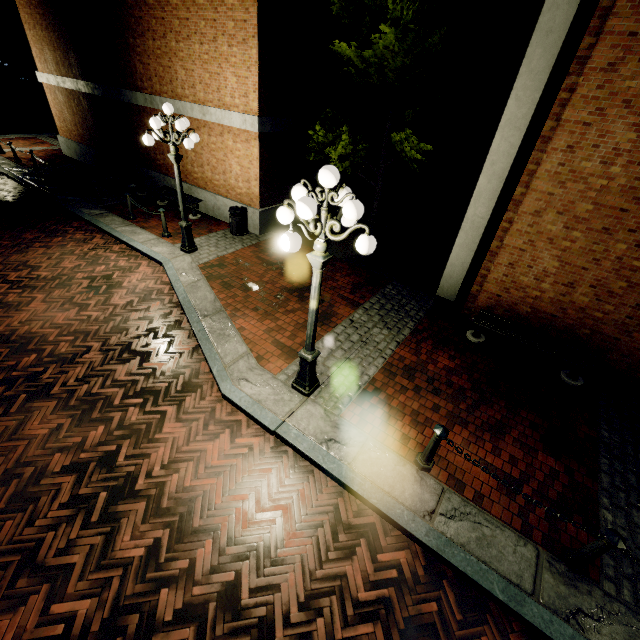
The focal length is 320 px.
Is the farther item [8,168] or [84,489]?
[8,168]

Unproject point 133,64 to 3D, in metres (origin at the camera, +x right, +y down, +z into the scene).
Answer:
(-6.52, -8.93, 11.19)

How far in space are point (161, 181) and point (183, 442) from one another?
39.3ft

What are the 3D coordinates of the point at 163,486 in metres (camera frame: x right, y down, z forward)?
(-2.12, 2.26, 4.34)

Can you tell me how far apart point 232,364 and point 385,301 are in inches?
172

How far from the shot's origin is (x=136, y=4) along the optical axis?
9.95 meters

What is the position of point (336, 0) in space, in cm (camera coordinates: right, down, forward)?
(41, -800, 801)

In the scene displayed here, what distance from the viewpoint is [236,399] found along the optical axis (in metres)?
5.42

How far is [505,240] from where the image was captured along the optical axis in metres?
6.94

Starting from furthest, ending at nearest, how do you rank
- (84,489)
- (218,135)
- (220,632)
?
1. (218,135)
2. (84,489)
3. (220,632)

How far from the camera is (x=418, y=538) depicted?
402cm

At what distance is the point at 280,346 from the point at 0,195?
13.4m

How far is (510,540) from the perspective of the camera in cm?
411

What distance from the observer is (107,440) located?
4.78 meters

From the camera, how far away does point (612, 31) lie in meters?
4.88

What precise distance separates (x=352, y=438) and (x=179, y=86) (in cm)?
1198

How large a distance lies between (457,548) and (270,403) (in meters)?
3.26

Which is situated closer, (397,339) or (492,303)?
(397,339)

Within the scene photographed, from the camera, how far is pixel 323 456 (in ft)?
15.6

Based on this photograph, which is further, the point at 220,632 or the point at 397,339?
the point at 397,339

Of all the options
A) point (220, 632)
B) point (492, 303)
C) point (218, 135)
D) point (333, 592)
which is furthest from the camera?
point (218, 135)

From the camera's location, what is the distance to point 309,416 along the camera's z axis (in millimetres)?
5312

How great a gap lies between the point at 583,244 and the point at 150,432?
845 cm
